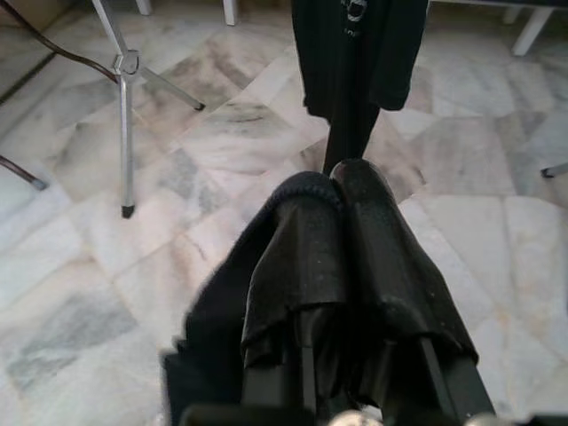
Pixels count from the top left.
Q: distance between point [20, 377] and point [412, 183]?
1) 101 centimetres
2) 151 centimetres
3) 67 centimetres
1)
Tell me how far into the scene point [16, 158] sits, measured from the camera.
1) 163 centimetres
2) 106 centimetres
2)
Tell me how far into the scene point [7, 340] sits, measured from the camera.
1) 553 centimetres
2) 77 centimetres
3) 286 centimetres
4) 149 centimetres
2)
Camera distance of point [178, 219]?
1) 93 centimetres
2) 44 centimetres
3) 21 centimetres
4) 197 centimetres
1)
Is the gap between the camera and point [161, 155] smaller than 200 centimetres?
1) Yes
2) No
1)
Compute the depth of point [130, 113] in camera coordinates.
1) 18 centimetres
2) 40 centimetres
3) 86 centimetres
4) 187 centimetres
3)
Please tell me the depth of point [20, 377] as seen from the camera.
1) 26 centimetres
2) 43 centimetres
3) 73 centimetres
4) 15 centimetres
3)
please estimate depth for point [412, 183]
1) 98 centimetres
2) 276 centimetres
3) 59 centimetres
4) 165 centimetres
1)
